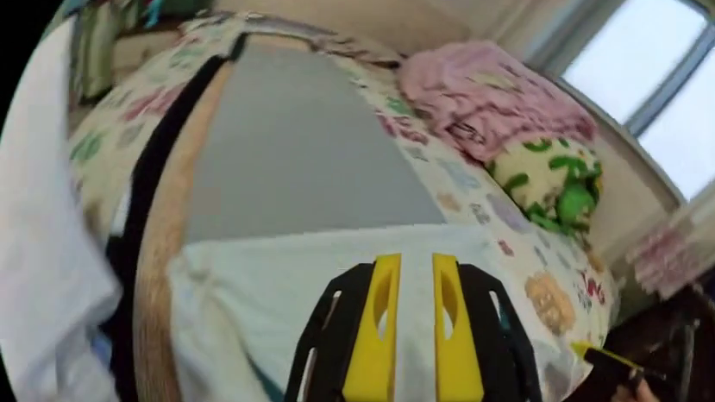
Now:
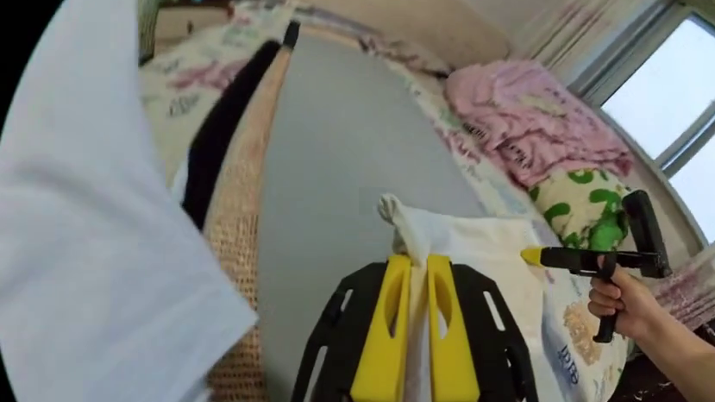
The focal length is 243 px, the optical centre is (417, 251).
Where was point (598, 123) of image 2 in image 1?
[555, 92]
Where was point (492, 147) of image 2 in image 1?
[442, 128]
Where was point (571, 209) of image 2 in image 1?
[530, 178]
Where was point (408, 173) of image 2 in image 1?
[336, 163]
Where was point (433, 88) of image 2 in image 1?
[384, 79]
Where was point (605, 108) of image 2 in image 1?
[565, 77]
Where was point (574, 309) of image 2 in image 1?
[539, 279]
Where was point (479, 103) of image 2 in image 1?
[428, 87]
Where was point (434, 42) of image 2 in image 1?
[386, 34]
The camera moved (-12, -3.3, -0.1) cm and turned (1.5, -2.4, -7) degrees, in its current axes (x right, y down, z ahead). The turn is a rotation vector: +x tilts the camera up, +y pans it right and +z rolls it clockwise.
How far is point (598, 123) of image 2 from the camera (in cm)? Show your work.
In image 1: (555, 92)
Lens distortion: too large to triangulate
Estimated depth ≈ 104.2 cm
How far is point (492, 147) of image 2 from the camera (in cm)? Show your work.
In image 1: (442, 128)
Lens distortion: too large to triangulate
Estimated depth ≈ 100.9 cm
